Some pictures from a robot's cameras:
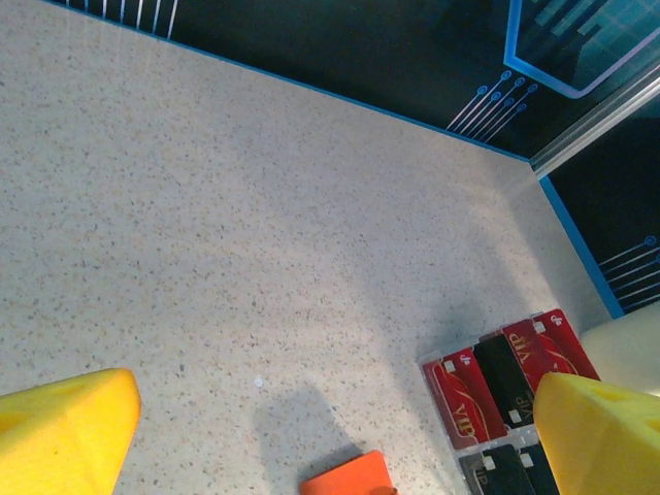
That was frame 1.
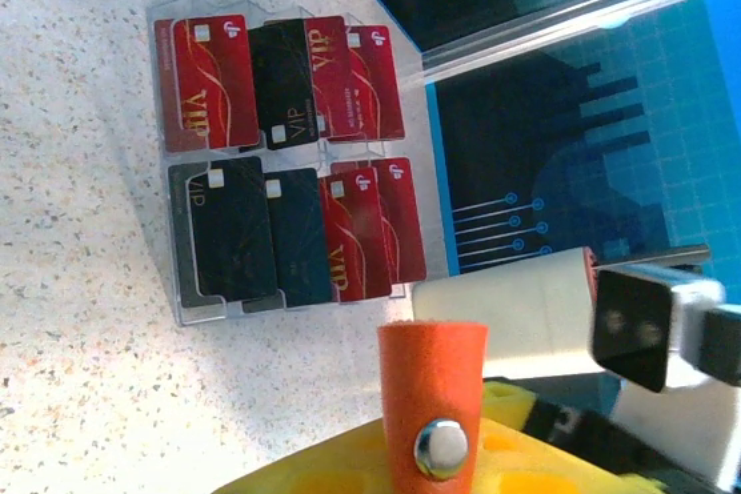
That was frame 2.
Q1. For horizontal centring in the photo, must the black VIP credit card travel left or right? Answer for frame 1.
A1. left

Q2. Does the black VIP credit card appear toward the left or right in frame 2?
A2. left

